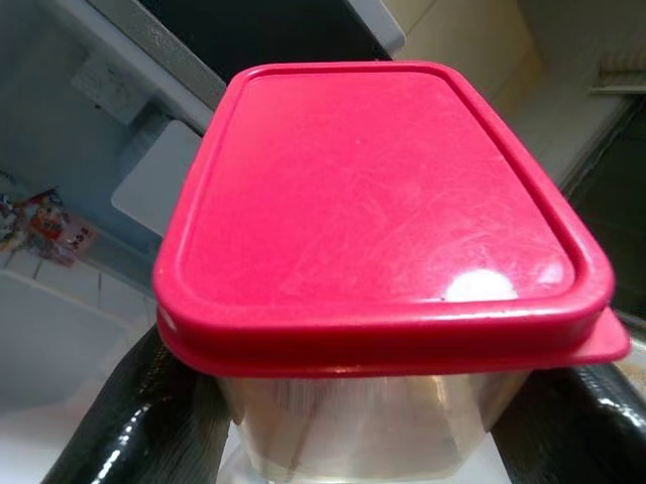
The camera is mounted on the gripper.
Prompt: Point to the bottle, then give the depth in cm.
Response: Not found

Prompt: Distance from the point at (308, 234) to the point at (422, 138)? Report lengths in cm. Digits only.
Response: 3.0

